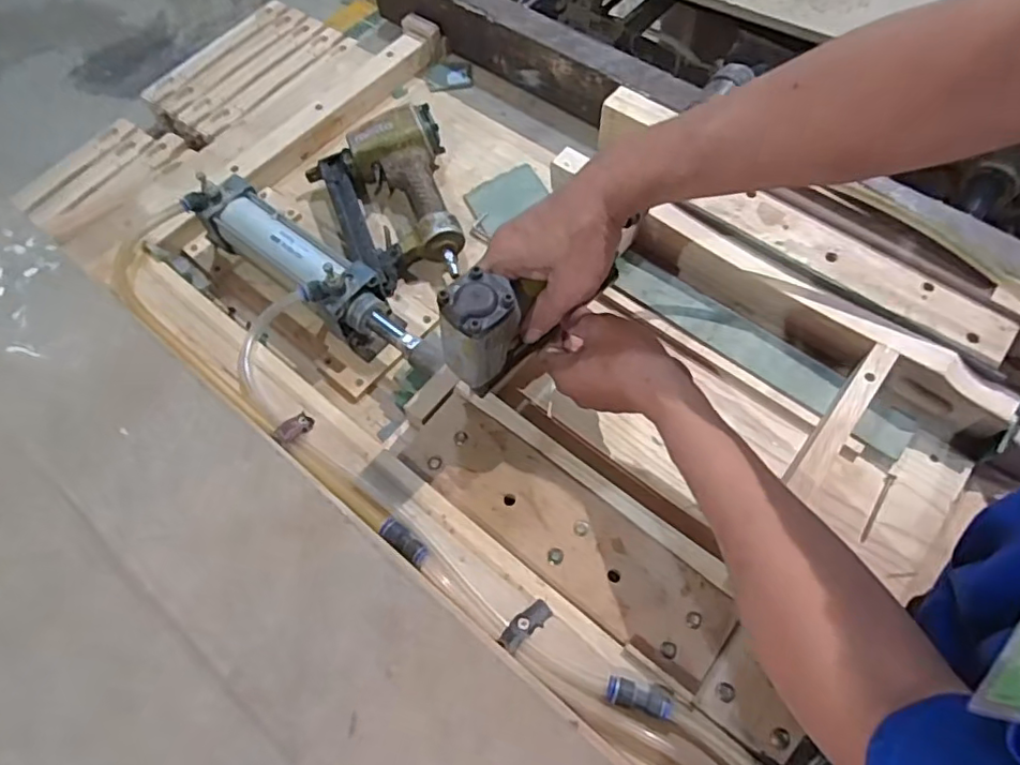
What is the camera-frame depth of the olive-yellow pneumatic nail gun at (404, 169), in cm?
69.4
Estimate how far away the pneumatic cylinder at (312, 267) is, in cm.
62.8
